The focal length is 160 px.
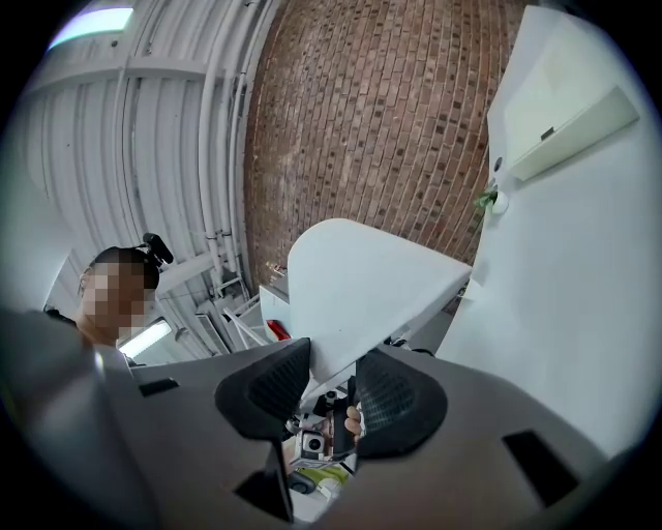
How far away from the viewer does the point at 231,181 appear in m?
1.215

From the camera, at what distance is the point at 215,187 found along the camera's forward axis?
1241 mm

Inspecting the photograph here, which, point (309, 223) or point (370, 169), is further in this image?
point (309, 223)

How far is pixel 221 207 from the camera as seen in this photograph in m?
1.286

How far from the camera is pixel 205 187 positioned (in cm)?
103.8

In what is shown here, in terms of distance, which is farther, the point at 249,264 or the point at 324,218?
the point at 249,264

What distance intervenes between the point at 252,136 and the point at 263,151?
0.757ft

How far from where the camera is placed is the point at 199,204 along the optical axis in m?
1.357

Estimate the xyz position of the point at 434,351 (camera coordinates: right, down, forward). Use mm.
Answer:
(495, 432, 621)

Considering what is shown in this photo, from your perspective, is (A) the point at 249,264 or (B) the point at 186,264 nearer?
(B) the point at 186,264

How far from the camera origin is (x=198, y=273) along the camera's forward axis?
150.8 cm

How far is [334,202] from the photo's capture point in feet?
3.425

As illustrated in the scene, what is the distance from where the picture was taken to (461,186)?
0.648 metres

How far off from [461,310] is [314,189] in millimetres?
1093

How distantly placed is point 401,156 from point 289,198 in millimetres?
885

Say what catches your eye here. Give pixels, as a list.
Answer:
- shade [362, 280]

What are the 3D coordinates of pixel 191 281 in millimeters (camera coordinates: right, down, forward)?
(-1815, 237, 1604)

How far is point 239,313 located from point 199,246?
1.073 metres
